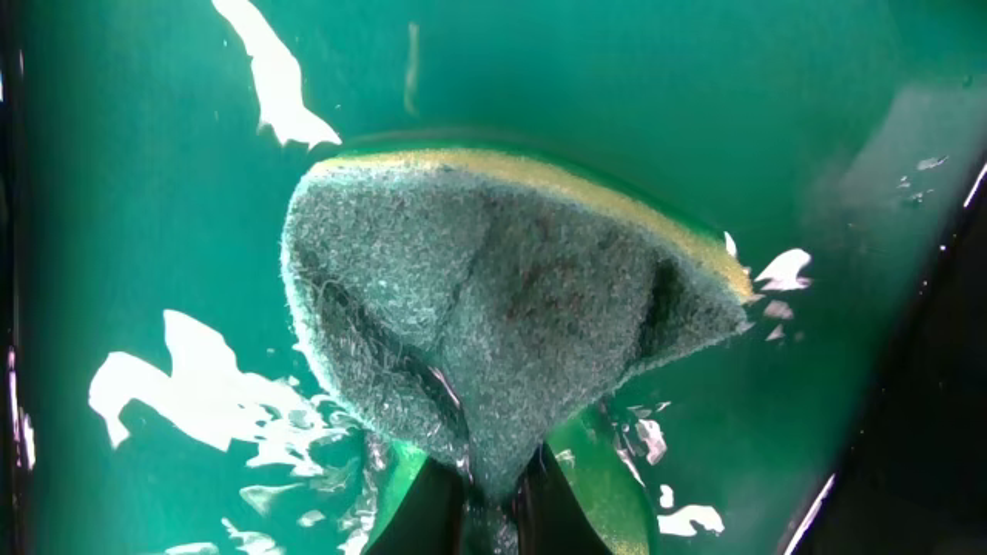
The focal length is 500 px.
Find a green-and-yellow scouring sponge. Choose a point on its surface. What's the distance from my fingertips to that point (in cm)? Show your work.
Where the fingertips would meet: pixel (489, 456), depth ≈ 9.5 cm
Green-and-yellow scouring sponge: pixel (494, 293), depth ≈ 7.6 cm
Ahead = object depth - fingertip depth = 7.6 - 9.5 = -1.9 cm
Right of the fingertips ≈ 0.1 cm
Down from the fingertips ≈ -3.2 cm
Distance = √(ahead² + right² + down²) = √((-1.9)² + 0.1² + (-3.2)²) = 3.7 cm
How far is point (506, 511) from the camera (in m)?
0.079
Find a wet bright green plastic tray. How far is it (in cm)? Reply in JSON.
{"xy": [125, 185], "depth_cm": 8.4}
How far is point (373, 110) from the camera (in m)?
0.084
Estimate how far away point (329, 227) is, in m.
0.075
